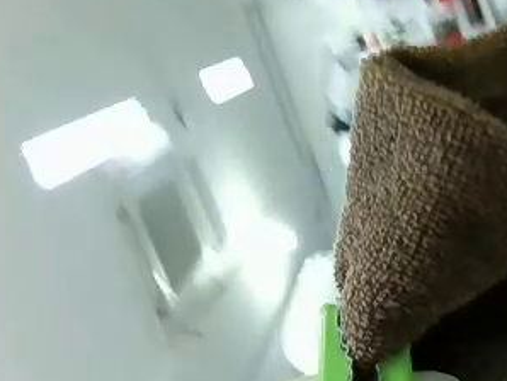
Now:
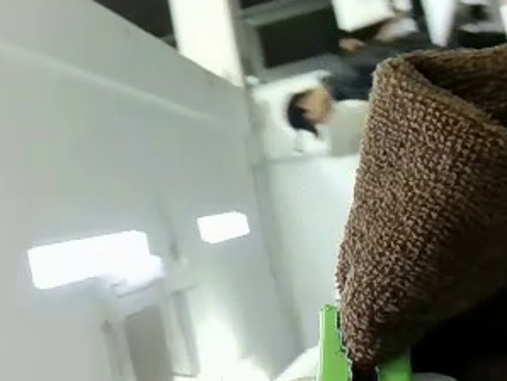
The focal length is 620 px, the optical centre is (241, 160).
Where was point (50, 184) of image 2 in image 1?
[31, 75]
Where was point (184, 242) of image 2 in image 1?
[188, 106]
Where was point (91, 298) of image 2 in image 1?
[101, 186]
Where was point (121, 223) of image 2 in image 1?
[117, 96]
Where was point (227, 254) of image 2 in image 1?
[235, 111]
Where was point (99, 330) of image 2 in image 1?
[115, 218]
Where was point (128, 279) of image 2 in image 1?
[136, 159]
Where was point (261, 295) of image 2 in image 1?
[275, 139]
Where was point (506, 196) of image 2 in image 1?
on the gripper
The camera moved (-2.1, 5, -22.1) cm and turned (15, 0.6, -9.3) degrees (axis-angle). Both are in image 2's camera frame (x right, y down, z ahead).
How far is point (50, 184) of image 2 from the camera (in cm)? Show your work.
Same point in image 1: (31, 75)
Lens distortion: too large to triangulate
Depth ≈ 272.2 cm
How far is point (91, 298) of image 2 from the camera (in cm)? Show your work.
Same point in image 1: (101, 186)
Lens distortion: too large to triangulate
Depth ≈ 281.2 cm
